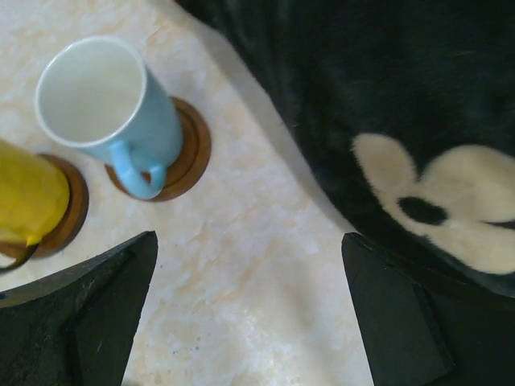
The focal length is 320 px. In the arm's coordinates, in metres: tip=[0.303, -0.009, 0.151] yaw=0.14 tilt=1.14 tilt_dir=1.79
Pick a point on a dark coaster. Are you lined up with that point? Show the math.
Dark coaster: pixel (189, 158)
Going straight down, the gripper lands at: (277, 258)
Error right in the image ~ -0.082 m
Error up in the image ~ 0.093 m
Image right, in the arm's axes = (cos(yaw), sin(yaw)) = (cos(0.14), sin(0.14)) = (0.990, 0.140)
Image up, in the arm's axes = (-sin(yaw), cos(yaw)) = (-0.140, 0.990)
Move = error right * image right + error up * image up = -0.082 * (0.990, 0.140) + 0.093 * (-0.140, 0.990) = (-0.094, 0.081) m
Target = tip + move = (0.303, -0.009) + (-0.094, 0.081) = (0.209, 0.072) m
Distance to move = sqrt((-0.094)**2 + 0.081**2) = 0.124 m
Lined up (within 0.02 m)? 0.124 >= 0.02, so no
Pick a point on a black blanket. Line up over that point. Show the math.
Black blanket: pixel (403, 96)
Going straight down, the gripper lands at: (277, 258)
Error right in the image ~ 0.068 m
Error up in the image ~ 0.054 m
Image right, in the arm's axes = (cos(yaw), sin(yaw)) = (cos(0.14), sin(0.14)) = (0.990, 0.140)
Image up, in the arm's axes = (-sin(yaw), cos(yaw)) = (-0.140, 0.990)
Move = error right * image right + error up * image up = 0.068 * (0.990, 0.140) + 0.054 * (-0.140, 0.990) = (0.060, 0.063) m
Target = tip + move = (0.303, -0.009) + (0.060, 0.063) = (0.363, 0.054) m
Distance to move = sqrt(0.060**2 + 0.063**2) = 0.087 m
Lined up before the move (within 0.02 m)? 0.087 >= 0.02, so no
